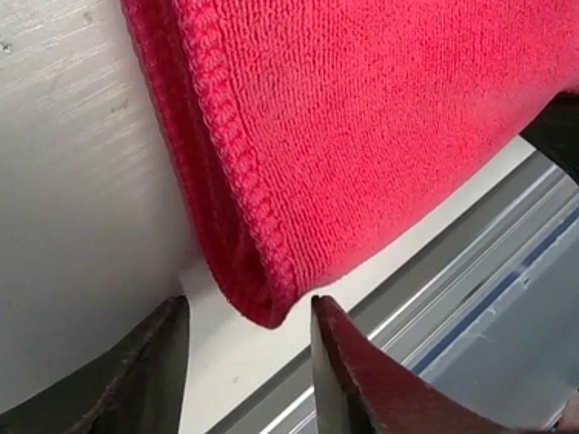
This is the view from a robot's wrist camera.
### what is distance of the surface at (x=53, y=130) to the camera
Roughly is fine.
The camera is 10 centimeters from the surface at (x=53, y=130).

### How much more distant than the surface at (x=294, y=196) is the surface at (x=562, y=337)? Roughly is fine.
Roughly 36 centimeters farther from the camera.

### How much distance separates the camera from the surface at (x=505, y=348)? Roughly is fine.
Roughly 38 centimeters from the viewpoint.

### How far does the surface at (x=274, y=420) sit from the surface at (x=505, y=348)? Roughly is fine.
Best guess: 22 centimeters.

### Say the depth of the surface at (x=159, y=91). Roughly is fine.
The surface at (x=159, y=91) sits about 11 centimeters away.

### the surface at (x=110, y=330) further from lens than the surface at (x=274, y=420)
no

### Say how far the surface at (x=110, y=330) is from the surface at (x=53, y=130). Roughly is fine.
They're about 5 centimeters apart.

